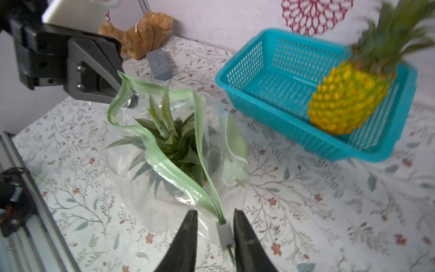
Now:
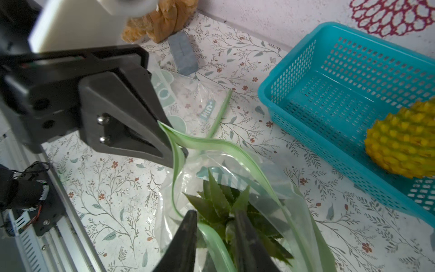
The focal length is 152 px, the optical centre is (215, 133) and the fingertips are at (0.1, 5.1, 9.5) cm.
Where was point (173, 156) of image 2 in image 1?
[120, 88]
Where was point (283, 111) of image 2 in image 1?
[239, 92]
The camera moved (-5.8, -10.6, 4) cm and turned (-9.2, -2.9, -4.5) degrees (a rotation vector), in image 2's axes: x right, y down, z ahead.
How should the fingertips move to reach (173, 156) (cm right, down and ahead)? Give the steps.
Match in image 1: (120, 88)
Lens distortion: small
Without the rotation = (120, 88) rotated by (9.2, 2.9, 4.5) degrees = (129, 54)
Shift in y = 54 - 156 = -102 px
Pixels from centre = 54 - 133 = -79 px
Depth = (focal length · move down - pixels from centre · move ahead) / shift = (152 · (-10.6) - (-79) · 4) / (-102) = (-1611.2 - (-316)) / (-102) = -1295.2 / (-102) = 12.7 cm
Right of the camera = (x - centre x) · depth / focal length = (173 - 215) · 12.7 / 152 = -3.5 cm
Down from the camera = (y - centre y) · depth / focal length = (156 - 133) · 12.7 / 152 = 1.9 cm
Offset = (right, down, depth) - fingertips = (-3.5, 1.9, 12.7) - (0.1, 5.1, 9.5) = (-3.6, -3.2, 3.2) cm
Between the fingers? no
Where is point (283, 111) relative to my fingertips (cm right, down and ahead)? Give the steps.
Match in image 1: (239, 92)
Lens distortion: small
Without the rotation = (239, 92) rotated by (9.2, 2.9, 4.5) degrees = (253, 66)
Shift in y = 66 - 111 = -45 px
Pixels from centre = 66 - 133 = -67 px
Depth = (focal length · move down - pixels from centre · move ahead) / shift = (152 · (-10.6) - (-67) · 4) / (-45) = (-1611.2 - (-268)) / (-45) = -1343.2 / (-45) = 29.8 cm
Right of the camera ≈ 13.3 cm
Down from the camera ≈ -4.0 cm
Offset = (right, down, depth) - fingertips = (13.3, -4.0, 29.8) - (0.1, 5.1, 9.5) = (13.2, -9.1, 20.3) cm
Between the fingers? no
